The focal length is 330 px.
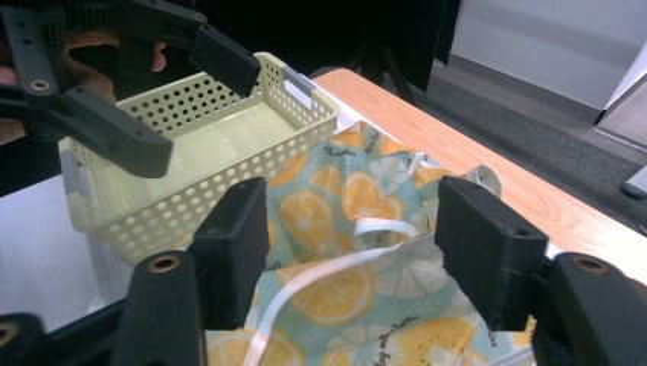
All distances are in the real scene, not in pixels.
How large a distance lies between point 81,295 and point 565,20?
1.69m

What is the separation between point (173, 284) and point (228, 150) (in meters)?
0.44

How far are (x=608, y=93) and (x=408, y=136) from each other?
1304 mm

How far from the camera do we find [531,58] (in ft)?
4.74

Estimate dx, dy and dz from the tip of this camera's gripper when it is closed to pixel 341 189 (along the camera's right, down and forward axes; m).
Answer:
(0.003, -0.002, 0.107)

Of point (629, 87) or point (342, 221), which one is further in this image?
point (629, 87)

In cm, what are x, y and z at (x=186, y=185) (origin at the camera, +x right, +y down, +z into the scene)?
(-13.3, 0.3, 32.3)

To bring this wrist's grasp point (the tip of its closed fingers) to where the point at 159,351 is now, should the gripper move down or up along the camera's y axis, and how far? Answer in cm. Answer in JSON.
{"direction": "down", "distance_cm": 1.8}

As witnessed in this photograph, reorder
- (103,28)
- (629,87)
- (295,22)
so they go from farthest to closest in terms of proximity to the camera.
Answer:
(629,87) → (295,22) → (103,28)

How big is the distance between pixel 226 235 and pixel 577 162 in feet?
5.07

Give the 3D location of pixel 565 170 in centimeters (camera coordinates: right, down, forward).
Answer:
(90.6, -4.7, 123.1)

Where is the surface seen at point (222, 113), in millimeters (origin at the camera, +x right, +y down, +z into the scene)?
(-160, -109, 525)

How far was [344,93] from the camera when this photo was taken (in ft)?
1.93

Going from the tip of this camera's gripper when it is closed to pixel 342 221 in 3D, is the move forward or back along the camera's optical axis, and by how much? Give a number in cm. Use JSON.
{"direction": "forward", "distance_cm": 10.2}

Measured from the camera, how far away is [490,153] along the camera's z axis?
0.46 metres

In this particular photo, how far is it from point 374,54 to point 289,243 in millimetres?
1357

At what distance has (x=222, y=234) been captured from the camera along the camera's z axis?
7.1 centimetres

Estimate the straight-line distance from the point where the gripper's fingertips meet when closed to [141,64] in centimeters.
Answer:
16.0

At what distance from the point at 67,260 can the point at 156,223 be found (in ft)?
0.44

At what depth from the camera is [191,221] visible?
361 mm

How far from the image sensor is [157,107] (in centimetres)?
46.3

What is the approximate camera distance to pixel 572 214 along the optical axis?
38.3 centimetres

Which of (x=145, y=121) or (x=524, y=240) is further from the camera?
(x=145, y=121)

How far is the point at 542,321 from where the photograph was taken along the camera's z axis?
6.8cm

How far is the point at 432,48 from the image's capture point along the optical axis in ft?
4.11

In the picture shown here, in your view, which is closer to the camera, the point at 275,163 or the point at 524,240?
the point at 524,240

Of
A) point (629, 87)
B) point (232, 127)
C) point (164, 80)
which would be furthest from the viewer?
point (629, 87)
